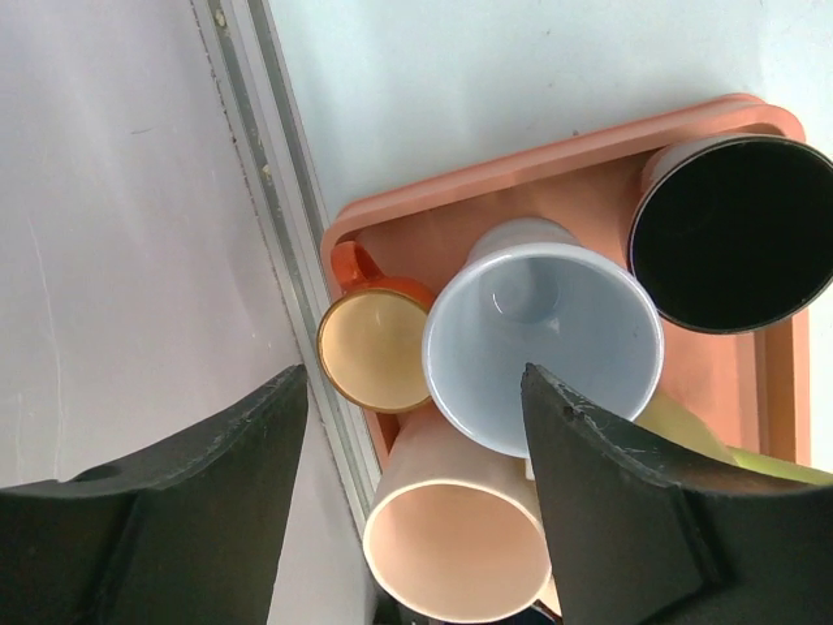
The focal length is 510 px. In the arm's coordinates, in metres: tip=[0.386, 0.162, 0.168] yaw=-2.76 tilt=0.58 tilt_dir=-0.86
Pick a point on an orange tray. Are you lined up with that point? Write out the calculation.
Orange tray: at (745, 383)
Spot straight below the gripper: (437, 332)
Gap right in the image ≈ 0.150 m
Gap up in the image ≈ -0.058 m
Image right, in the arm's axes = (cos(yaw), sin(yaw)) = (cos(-2.76), sin(-2.76)) = (-0.928, -0.372)
Image up, in the arm's axes = (-sin(yaw), cos(yaw)) = (0.372, -0.928)
Move = gap right · image right + gap up · image up = 0.150 · (-0.928, -0.372) + (-0.058) · (0.372, -0.928) = (-0.161, -0.002) m
Goal = tip + move = (0.386, 0.162) + (-0.161, -0.002) = (0.225, 0.160) m
Length of the move = √((-0.161)² + (-0.002)²) = 0.161 m
Lined up (within 0.02 m)? 0.161 ≥ 0.02, so no
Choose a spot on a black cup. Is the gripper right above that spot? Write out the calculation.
Black cup: at (730, 241)
Spot straight below the gripper: (437, 332)
Gap right in the image ≈ 0.116 m
Gap up in the image ≈ 0.025 m
Image right, in the arm's axes = (cos(yaw), sin(yaw)) = (cos(-2.76), sin(-2.76)) = (-0.928, -0.372)
Image up, in the arm's axes = (-sin(yaw), cos(yaw)) = (0.372, -0.928)
Move = gap right · image right + gap up · image up = 0.116 · (-0.928, -0.372) + 0.025 · (0.372, -0.928) = (-0.098, -0.066) m
Goal = tip + move = (0.386, 0.162) + (-0.098, -0.066) = (0.288, 0.096) m
Length of the move = √((-0.098)² + (-0.066)²) = 0.118 m
Lined up (within 0.02 m)? 0.118 ≥ 0.02, so no
